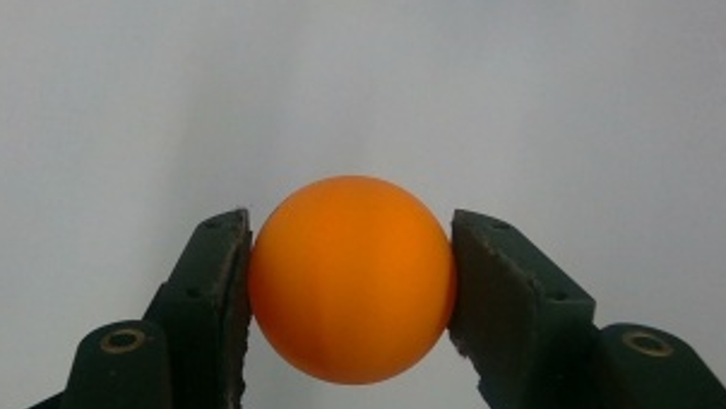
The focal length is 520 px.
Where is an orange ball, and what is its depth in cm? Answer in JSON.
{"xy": [352, 258], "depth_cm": 7.9}
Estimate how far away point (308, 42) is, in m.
0.31
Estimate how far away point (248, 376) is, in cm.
27.6
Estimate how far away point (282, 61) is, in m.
0.31
